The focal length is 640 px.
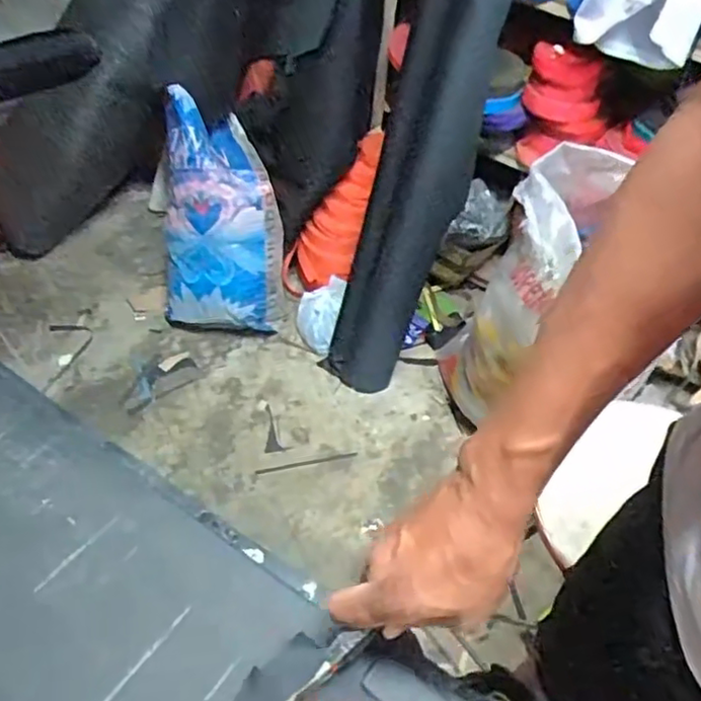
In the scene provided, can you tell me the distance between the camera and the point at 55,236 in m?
1.843

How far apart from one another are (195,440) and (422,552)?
115.2 centimetres

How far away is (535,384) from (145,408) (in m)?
1.292

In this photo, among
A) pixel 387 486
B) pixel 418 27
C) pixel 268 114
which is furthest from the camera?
pixel 268 114

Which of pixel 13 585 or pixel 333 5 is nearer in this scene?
pixel 13 585

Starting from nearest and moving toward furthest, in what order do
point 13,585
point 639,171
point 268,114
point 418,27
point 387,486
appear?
point 639,171
point 13,585
point 418,27
point 387,486
point 268,114

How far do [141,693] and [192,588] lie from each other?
73 millimetres

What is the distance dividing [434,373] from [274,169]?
696 millimetres

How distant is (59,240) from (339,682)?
1727 millimetres

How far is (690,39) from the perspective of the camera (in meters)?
1.155

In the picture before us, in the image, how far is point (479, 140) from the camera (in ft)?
4.872

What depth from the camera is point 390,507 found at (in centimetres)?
140.7

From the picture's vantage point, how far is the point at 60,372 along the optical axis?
156.1 cm

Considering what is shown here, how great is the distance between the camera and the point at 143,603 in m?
0.454

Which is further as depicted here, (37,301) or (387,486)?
(37,301)

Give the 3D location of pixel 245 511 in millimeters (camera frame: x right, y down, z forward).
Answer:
(-227, 347, 1384)

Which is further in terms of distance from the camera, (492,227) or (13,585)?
(492,227)

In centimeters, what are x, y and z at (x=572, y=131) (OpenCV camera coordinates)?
(49.4, -48.7, 142.1)

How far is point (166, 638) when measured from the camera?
43.7 centimetres

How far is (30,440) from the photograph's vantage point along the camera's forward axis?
0.538m

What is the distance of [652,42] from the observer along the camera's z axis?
1136 mm

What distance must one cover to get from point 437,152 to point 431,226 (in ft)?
0.697

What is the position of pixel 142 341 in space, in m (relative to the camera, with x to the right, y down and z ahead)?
(-0.532, -0.022, 1.635)
